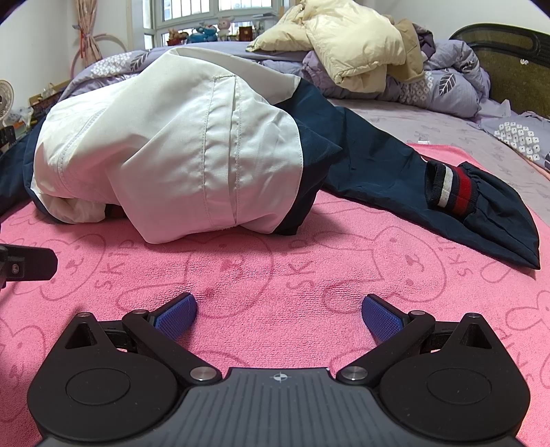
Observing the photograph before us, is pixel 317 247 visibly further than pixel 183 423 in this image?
Yes

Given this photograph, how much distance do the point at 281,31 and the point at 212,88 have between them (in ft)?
2.33

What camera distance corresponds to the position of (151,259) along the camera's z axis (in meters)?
0.16

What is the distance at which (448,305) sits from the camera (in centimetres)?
13.5

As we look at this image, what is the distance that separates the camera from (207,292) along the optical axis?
146 mm

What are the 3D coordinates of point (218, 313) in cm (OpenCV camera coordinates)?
(-3.4, 4.2, 13.5)

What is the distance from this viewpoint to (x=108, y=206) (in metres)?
0.19

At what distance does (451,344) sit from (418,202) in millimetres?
199

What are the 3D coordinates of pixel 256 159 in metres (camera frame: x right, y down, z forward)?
(-0.014, -0.046, 0.145)

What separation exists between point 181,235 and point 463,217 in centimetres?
24.6

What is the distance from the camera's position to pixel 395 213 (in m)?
0.22

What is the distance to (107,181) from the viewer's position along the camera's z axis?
163 millimetres

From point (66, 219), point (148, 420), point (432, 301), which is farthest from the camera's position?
point (66, 219)

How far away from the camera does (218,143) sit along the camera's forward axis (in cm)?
14.1

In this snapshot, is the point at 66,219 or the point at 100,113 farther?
the point at 66,219

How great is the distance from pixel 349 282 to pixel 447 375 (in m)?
0.11

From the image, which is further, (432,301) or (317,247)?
(317,247)

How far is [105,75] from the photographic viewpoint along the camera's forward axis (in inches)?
25.24

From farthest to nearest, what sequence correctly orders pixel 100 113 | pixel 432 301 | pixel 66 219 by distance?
pixel 66 219 → pixel 100 113 → pixel 432 301

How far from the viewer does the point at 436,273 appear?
15.9cm

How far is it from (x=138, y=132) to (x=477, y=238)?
0.28 metres

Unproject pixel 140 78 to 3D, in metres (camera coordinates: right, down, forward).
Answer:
(-0.103, -0.117, 0.142)

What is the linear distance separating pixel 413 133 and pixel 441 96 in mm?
402
